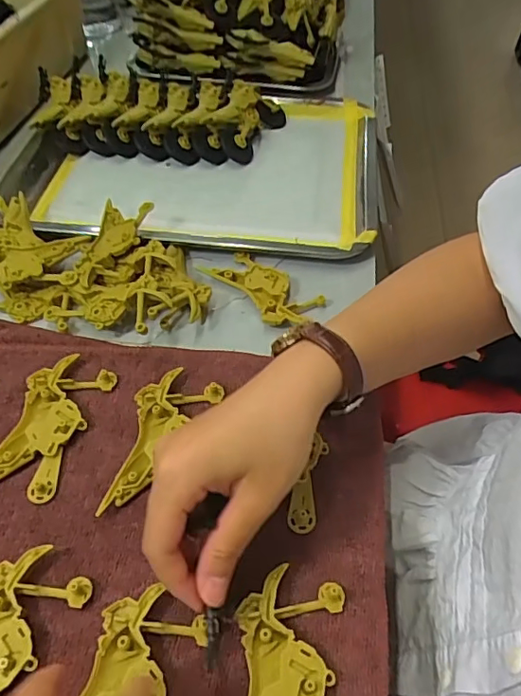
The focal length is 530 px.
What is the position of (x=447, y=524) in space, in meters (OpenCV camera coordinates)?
(0.123, 0.116, 0.348)

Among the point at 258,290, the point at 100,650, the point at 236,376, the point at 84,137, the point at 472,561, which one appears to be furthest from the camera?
the point at 84,137

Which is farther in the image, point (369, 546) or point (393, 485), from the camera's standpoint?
point (393, 485)

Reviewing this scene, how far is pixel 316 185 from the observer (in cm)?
53.7

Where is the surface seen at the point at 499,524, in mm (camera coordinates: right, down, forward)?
(123, 91, 272)

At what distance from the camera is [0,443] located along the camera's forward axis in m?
0.34

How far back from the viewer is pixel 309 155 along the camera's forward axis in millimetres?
554

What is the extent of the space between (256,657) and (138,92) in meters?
0.53

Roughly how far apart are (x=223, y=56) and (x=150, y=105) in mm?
118

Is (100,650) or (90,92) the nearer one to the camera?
(100,650)

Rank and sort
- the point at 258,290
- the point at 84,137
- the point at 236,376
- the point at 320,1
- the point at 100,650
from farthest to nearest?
the point at 320,1
the point at 84,137
the point at 258,290
the point at 236,376
the point at 100,650

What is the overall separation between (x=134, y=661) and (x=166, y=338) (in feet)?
0.71

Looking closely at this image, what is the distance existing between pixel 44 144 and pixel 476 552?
20.26 inches

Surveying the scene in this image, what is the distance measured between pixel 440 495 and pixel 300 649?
0.508 ft

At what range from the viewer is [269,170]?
0.53 m

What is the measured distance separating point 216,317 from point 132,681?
0.817ft

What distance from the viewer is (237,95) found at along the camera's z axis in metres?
0.55

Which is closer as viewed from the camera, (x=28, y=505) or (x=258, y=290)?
(x=28, y=505)

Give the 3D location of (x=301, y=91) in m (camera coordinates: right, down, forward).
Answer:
(0.047, -0.293, 0.606)

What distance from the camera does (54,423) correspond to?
34.3 cm

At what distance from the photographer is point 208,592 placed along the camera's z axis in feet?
0.83

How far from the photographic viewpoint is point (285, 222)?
1.603 feet

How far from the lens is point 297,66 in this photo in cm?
58.8
